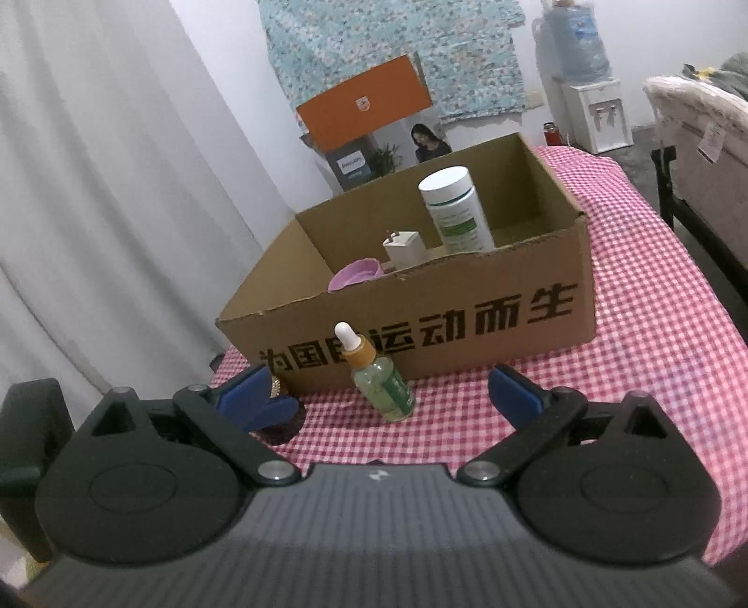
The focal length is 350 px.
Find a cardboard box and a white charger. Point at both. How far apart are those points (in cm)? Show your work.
Cardboard box: at (467, 322), depth ≈ 23.8 cm
White charger: at (404, 246), depth ≈ 38.6 cm
Gap in the image plane ≈ 7.8 cm
Depth gap = 38.6 − 23.8 = 14.8 cm
Straight-line distance = √(gap in the image plane² + depth gap²) = √(7.8² + 14.8²) = 16.7 cm
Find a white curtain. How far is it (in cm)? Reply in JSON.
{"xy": [117, 186], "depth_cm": 102.9}
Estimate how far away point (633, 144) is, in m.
1.33
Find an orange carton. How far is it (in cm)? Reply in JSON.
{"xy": [365, 108], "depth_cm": 110.8}
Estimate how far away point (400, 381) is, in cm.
25.3
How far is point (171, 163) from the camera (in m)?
1.26
